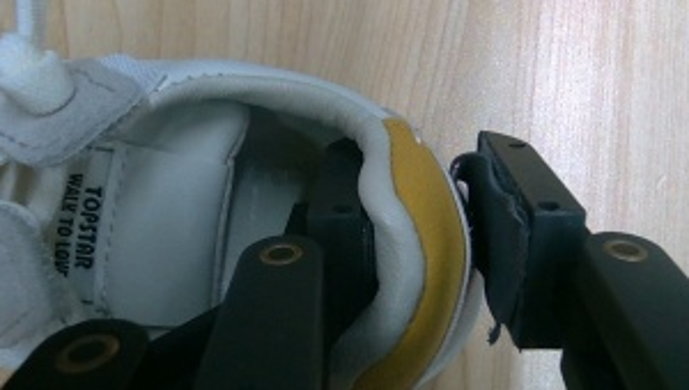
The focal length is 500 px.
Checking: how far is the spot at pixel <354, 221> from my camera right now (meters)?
0.083m
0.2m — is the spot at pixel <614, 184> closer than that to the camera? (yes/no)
yes
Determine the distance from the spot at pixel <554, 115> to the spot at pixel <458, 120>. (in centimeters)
2.7cm
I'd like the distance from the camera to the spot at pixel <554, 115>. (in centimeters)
13.6cm
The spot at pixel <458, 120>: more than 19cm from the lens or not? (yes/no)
no
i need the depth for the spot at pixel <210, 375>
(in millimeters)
56mm
